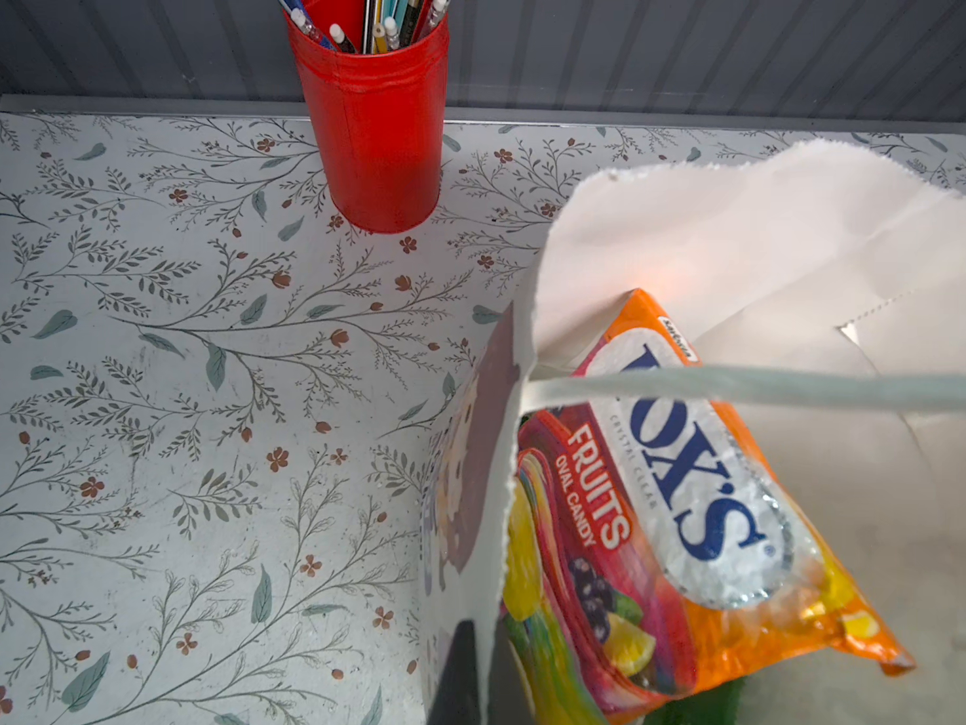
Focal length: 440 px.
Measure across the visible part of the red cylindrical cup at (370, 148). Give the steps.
Real size ≈ 14.3 cm
Edge pixels: (368, 55), (372, 231)
Size in pixels = √((372 − 368)² + (231 − 55)²) = 176 px
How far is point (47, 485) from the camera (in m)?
0.316
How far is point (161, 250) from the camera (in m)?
0.385
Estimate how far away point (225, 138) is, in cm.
43.1
